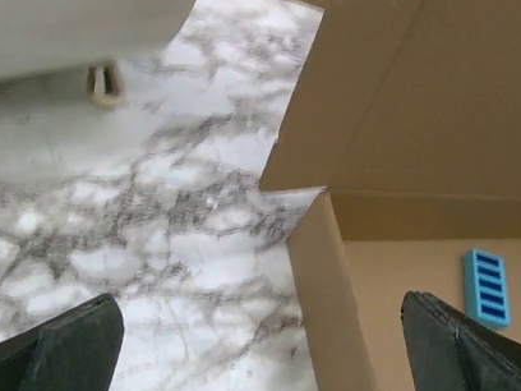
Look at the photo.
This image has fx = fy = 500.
In a left-right flipped copy of this image, is the lid @ (508, 63) to the right or left of the gripper?
A) left
B) right
A
If the gripper needs to reach the lid @ (508, 63), does it go left or right from the camera's viewpoint?
A) left
B) right
B
If only the left half of the picture were kept, would the part of the box @ (492, 87) be cropped out?
A) yes
B) no
A
